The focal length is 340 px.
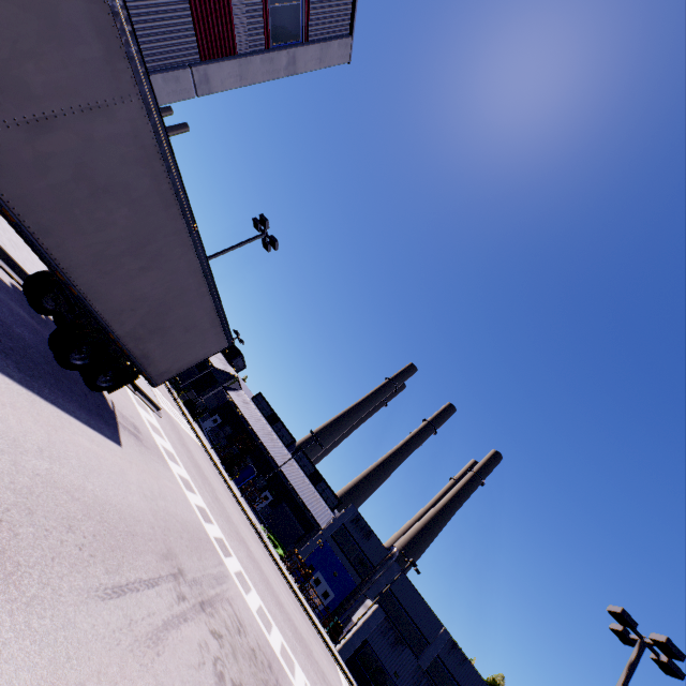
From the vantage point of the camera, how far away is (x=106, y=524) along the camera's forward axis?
17.7 feet

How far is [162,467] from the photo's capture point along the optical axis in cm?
1148

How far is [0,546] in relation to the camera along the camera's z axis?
3.21m

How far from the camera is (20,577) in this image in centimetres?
321

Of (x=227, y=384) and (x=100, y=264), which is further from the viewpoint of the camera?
(x=227, y=384)

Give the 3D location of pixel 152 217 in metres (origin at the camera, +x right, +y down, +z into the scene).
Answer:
(-3.86, -2.55, 6.96)

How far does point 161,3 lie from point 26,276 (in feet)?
30.2

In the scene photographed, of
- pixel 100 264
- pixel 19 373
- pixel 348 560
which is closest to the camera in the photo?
pixel 19 373

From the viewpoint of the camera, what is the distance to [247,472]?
45469 mm

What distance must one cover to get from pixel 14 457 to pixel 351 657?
36770 mm

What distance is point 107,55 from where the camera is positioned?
4.89m

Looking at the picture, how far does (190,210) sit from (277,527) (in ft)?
163

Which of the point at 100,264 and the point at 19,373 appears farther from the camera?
the point at 100,264

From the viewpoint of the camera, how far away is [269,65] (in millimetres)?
13680

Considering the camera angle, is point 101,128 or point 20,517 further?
point 101,128

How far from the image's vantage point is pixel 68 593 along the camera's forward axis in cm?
367

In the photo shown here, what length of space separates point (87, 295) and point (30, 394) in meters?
2.43

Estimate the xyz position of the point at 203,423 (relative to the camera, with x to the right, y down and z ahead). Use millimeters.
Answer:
(-21818, 12623, 53500)

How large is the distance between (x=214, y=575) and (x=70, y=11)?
11811 millimetres

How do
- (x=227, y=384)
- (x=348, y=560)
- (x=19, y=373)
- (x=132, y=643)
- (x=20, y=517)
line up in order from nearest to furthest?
(x=20, y=517) → (x=132, y=643) → (x=19, y=373) → (x=348, y=560) → (x=227, y=384)

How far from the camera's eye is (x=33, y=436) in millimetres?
4969

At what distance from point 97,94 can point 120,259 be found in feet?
9.82

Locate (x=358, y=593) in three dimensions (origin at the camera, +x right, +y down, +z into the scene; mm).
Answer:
(1712, 27569, 37781)
